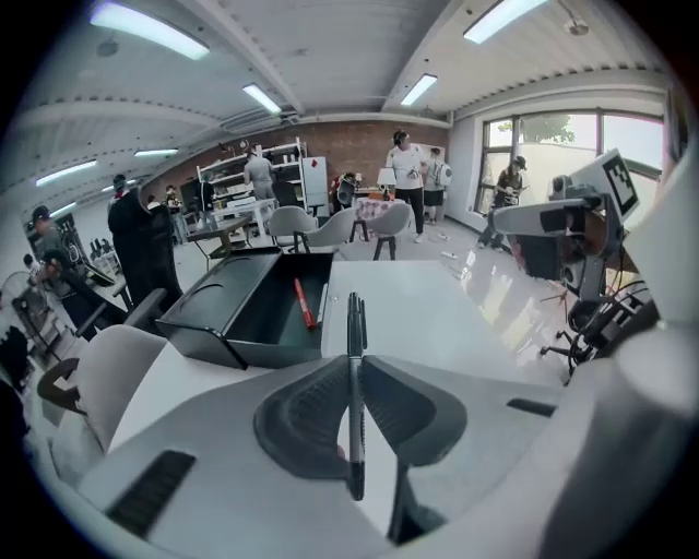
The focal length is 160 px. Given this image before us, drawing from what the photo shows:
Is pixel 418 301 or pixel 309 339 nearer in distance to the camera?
pixel 309 339

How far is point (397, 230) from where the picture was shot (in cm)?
121.7

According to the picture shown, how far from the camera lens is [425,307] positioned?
0.29m

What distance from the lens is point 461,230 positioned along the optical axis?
127.28 inches

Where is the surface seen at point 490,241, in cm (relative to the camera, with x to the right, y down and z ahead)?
(255.9, -64.4, 248.0)

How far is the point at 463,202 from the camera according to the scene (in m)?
3.42

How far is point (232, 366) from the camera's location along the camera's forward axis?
0.604ft

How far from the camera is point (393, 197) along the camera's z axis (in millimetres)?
1908

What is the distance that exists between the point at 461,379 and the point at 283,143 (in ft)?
16.12

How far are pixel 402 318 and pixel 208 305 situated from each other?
1.023 ft

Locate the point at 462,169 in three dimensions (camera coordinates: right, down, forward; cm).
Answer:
(271.7, -264.0, 318.7)

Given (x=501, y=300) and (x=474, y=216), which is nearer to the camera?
(x=501, y=300)

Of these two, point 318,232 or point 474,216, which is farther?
point 474,216

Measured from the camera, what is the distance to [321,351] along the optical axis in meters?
0.17

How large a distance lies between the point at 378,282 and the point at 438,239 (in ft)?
9.52

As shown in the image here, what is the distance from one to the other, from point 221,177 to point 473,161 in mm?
6080

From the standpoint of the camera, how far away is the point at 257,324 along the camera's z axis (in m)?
0.23

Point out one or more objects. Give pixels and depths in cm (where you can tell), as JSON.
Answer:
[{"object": "box", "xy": [245, 311], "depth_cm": 20.6}, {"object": "red pen", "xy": [303, 302], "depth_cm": 28.3}, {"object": "marker", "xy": [355, 371]}]
